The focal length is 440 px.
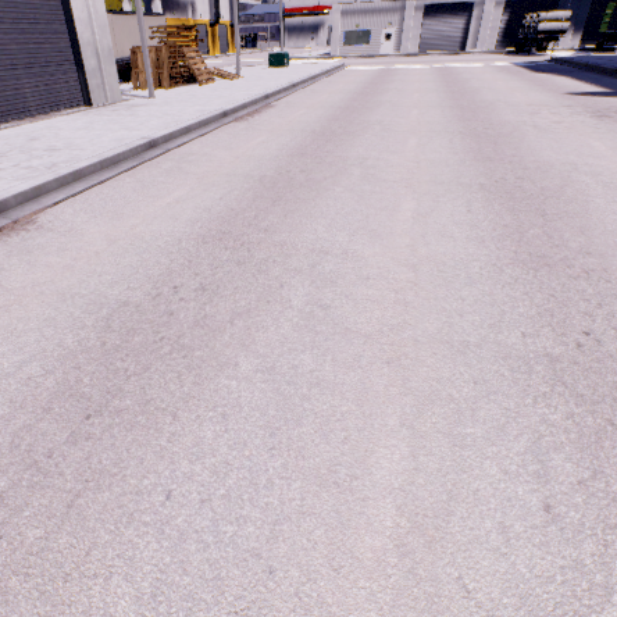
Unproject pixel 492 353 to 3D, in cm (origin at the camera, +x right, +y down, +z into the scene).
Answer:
(142, 37, 370)

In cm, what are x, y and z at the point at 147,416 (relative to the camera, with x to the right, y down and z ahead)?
(-111, 74, 291)

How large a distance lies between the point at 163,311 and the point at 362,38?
60.4m

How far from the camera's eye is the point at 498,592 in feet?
6.73

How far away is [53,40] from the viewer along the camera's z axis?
614 inches

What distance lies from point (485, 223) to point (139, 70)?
22006mm

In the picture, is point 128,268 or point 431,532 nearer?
point 431,532

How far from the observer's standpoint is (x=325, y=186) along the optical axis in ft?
25.8

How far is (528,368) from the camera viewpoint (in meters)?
3.54

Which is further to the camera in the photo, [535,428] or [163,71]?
[163,71]

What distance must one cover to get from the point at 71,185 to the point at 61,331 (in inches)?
201

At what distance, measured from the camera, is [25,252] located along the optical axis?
532 cm

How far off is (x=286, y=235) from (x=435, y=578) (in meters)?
4.49

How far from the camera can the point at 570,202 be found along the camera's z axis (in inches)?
280

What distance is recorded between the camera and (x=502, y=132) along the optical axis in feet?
39.4

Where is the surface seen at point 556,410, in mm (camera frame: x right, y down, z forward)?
(1627, 695, 3147)

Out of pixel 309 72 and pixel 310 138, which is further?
pixel 309 72

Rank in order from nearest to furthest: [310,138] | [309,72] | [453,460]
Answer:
[453,460]
[310,138]
[309,72]

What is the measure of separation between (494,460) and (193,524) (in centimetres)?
179

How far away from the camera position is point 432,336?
12.7 ft

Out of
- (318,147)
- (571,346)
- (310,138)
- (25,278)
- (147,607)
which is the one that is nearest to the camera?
(147,607)

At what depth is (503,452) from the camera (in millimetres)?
2797

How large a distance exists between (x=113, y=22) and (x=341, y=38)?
112 ft
